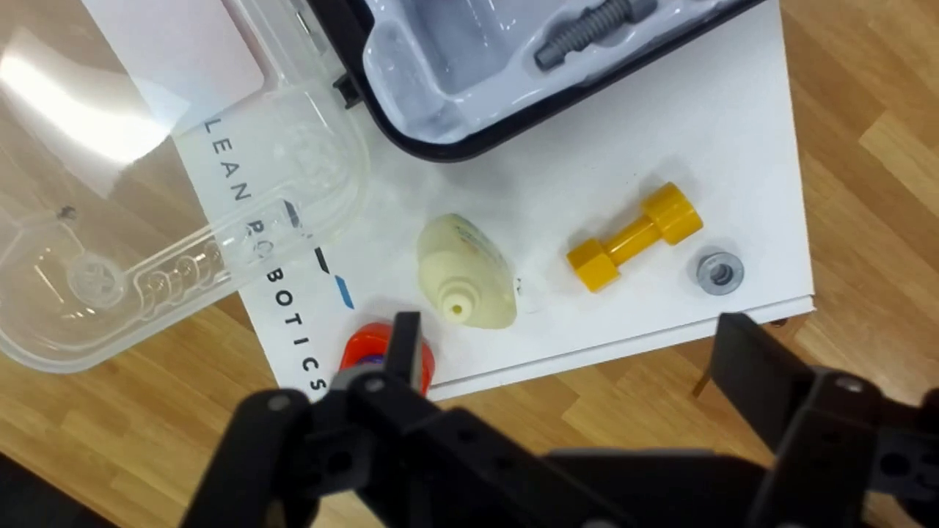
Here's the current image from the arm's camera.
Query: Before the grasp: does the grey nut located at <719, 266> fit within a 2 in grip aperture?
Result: Yes
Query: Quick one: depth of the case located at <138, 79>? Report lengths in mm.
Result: 279
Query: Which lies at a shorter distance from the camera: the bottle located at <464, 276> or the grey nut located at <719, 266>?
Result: bottle
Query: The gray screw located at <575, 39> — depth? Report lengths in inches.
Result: 9
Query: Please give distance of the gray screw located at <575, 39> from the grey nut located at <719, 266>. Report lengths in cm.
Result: 16
